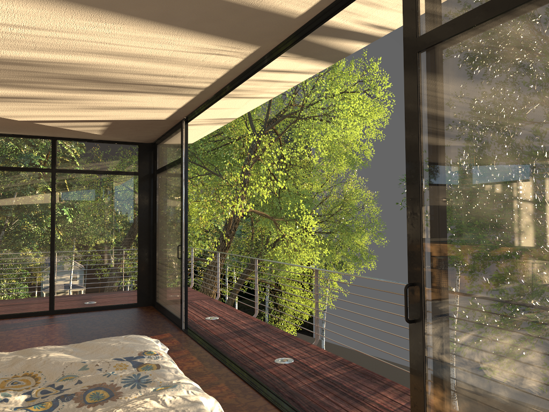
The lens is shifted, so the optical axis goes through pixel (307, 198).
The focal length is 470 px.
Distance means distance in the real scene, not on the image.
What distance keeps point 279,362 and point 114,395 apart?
2460mm

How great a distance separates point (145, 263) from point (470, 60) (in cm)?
641

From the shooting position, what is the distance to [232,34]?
9.61 ft

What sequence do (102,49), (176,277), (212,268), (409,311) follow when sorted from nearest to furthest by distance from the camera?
(409,311), (102,49), (176,277), (212,268)

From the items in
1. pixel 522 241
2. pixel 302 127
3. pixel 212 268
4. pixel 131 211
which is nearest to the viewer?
pixel 522 241

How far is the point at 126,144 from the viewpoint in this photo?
282 inches

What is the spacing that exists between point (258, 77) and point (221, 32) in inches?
50.3

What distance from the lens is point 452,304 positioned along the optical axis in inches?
72.3

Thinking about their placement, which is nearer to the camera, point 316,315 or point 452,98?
point 452,98

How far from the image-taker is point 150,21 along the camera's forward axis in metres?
2.53

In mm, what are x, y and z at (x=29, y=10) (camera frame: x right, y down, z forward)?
(-1288, -871, 2193)

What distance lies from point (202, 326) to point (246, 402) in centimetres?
255

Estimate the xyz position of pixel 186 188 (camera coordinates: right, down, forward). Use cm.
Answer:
(-146, -13, 573)

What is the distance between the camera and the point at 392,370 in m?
35.7

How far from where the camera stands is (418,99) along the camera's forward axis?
79.6 inches

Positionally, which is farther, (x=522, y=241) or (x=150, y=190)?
(x=150, y=190)

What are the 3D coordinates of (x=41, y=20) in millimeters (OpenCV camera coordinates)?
(-1299, -873, 2315)

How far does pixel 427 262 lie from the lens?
1962 millimetres

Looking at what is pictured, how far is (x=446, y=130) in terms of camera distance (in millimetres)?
1879

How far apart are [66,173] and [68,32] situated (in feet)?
15.7

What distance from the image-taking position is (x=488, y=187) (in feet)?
5.56

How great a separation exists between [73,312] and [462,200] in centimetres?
646

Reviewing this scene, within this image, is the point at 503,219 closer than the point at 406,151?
Yes
